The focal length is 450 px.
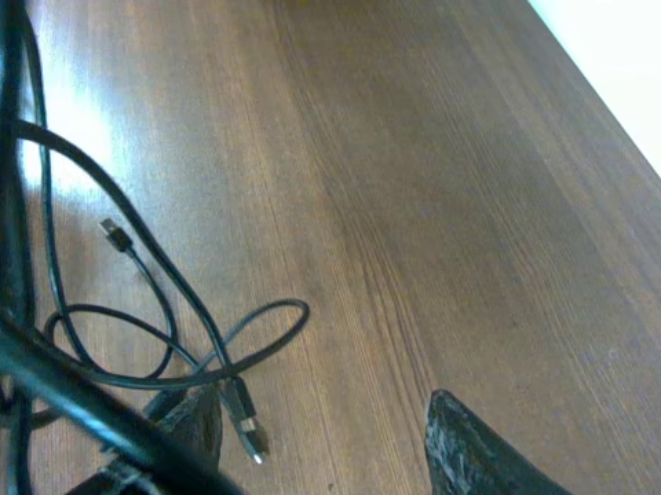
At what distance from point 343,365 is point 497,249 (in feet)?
0.703

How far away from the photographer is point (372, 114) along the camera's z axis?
21.87 inches

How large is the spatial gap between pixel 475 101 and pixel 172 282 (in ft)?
1.464

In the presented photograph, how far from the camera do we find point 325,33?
2.035 feet

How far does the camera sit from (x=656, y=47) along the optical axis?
54.4 centimetres

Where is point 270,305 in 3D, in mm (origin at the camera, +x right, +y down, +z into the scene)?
(-56, 54, 417)

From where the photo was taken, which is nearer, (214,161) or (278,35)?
(214,161)

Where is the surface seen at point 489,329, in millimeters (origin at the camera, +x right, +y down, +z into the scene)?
(155, 80, 435)

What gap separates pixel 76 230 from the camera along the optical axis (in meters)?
0.429

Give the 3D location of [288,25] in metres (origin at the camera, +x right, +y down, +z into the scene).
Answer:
(-0.058, -0.310, 0.620)

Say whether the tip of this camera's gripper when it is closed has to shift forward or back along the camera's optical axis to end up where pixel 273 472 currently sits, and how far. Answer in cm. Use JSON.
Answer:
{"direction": "forward", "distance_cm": 25.6}

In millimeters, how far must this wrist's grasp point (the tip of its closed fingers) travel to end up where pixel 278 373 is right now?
306

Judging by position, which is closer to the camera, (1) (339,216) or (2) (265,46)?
(1) (339,216)

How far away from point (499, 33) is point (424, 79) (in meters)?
0.177

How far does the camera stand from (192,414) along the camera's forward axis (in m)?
0.077

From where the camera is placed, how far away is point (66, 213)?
0.436 metres

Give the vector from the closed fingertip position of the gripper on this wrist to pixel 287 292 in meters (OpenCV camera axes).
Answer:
(-0.040, 0.008, 0.331)

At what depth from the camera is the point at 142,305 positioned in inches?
15.81

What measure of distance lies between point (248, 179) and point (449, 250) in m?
0.228

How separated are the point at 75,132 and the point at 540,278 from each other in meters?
0.526

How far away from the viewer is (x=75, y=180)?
1.495ft

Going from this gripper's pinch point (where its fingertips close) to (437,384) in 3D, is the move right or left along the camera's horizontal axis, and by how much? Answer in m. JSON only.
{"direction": "right", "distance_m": 0.097}

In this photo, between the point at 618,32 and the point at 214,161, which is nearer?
the point at 214,161

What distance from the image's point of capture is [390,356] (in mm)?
409

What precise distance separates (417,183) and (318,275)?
6.58 inches
